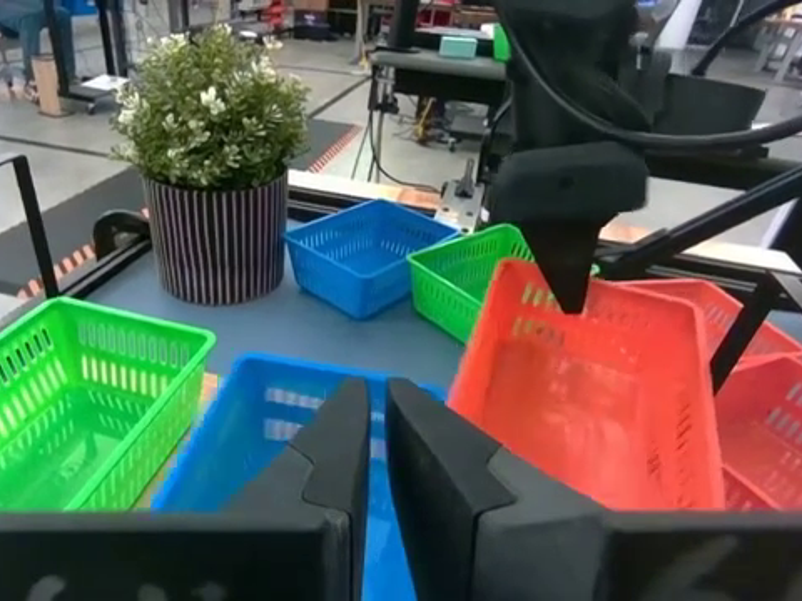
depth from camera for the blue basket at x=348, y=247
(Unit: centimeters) 59.7 cm
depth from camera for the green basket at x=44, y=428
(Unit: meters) 0.330 m
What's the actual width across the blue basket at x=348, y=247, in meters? 0.173 m
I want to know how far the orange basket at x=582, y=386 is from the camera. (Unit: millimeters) 311 mm
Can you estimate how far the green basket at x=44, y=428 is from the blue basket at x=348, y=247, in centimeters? 35.9 cm
